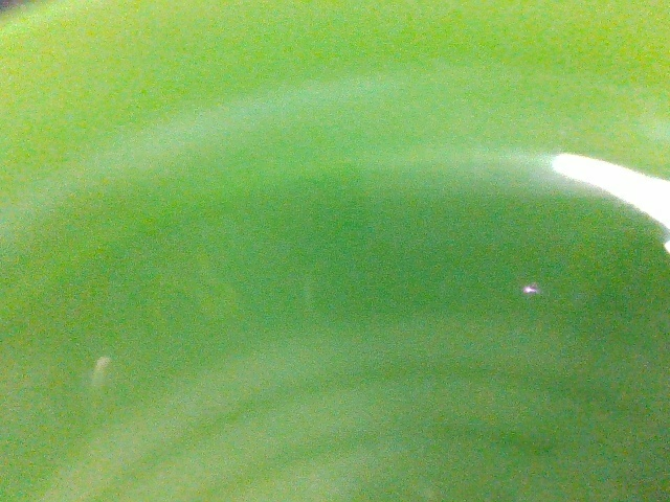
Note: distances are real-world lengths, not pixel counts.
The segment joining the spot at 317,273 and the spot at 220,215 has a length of 1.3 cm.
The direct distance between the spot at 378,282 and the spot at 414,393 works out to 1.3 cm.
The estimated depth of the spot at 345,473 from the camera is 7.2 cm.
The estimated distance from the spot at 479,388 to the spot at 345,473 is 1.8 cm.
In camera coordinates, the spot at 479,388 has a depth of 7.1 cm.
